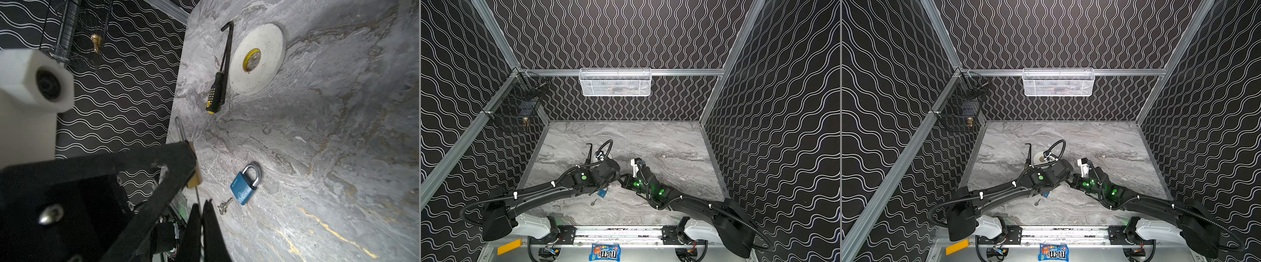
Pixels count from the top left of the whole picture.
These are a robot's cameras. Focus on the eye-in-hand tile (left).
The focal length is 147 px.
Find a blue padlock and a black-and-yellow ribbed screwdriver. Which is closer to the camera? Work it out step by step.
Blue padlock: at (243, 188), depth ≈ 23.6 cm
Black-and-yellow ribbed screwdriver: at (214, 95), depth ≈ 33.6 cm
Comparison: 23.6 < 33.6
Closer: blue padlock
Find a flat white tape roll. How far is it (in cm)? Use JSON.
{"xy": [265, 45], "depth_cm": 25.2}
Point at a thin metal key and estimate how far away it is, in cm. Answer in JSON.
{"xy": [223, 208], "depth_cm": 28.1}
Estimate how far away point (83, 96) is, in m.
0.525
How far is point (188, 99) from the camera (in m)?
0.501
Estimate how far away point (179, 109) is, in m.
0.557
